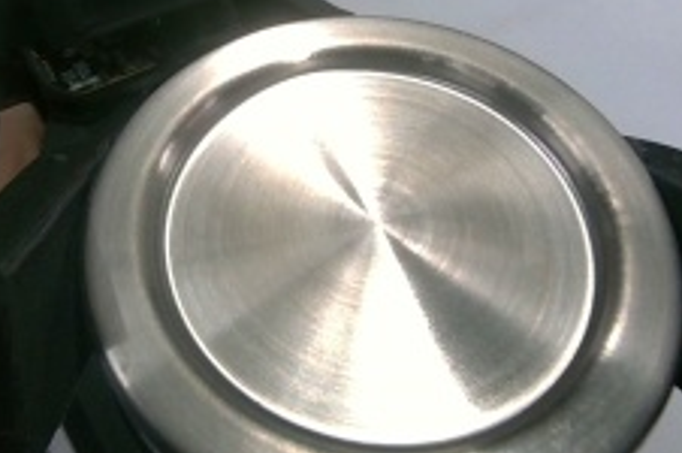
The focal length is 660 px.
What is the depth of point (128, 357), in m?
0.065
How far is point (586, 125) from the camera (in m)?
0.080
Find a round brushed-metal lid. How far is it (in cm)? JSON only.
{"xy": [384, 273], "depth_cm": 7.1}
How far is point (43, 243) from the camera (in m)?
0.069
